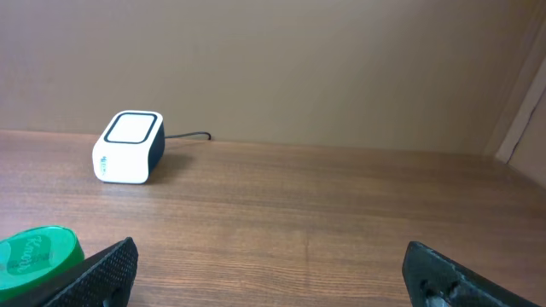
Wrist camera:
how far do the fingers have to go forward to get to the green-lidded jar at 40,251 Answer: Around 89 millimeters forward.
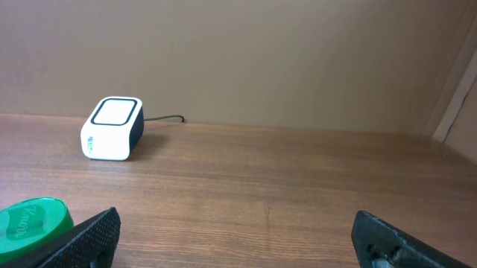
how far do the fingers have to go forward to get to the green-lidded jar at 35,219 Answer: Around 89 millimeters forward.
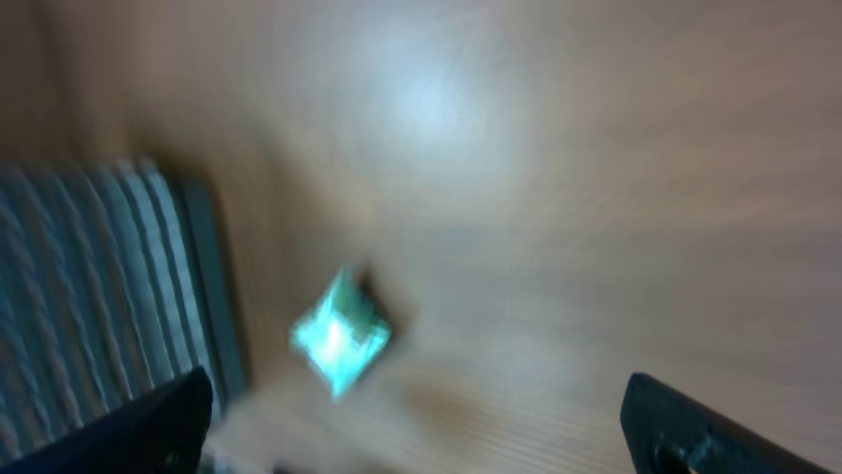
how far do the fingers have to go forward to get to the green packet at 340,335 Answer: Around 240 millimeters forward.
